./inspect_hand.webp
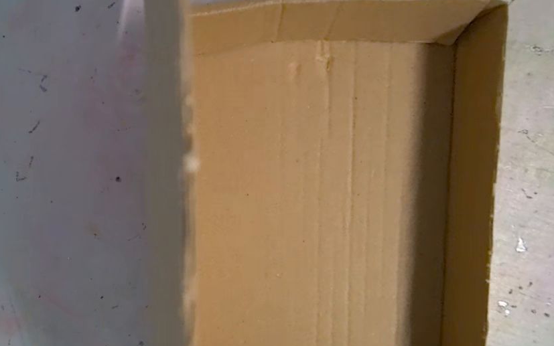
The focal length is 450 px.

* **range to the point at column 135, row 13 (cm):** 25.3
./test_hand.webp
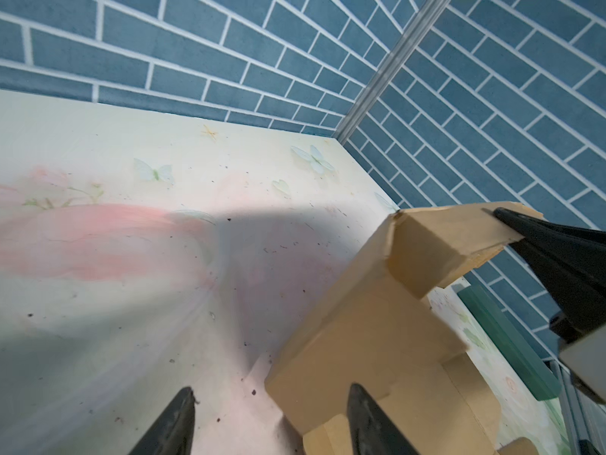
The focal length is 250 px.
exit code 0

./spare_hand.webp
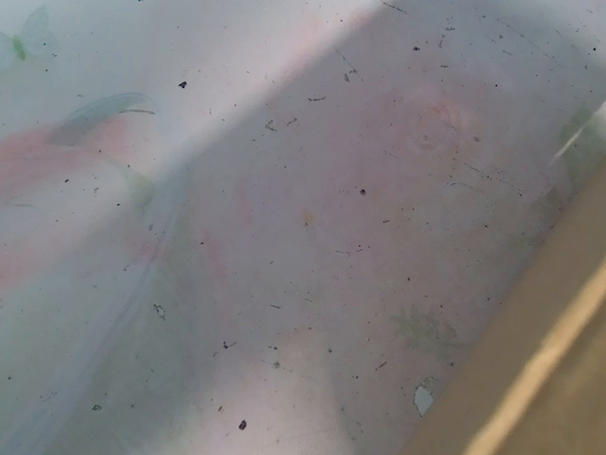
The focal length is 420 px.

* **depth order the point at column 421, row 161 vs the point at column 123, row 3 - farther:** point at column 123, row 3
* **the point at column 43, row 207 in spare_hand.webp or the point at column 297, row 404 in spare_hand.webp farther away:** point at column 43, row 207 in spare_hand.webp
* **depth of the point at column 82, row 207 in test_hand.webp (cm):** 20.2
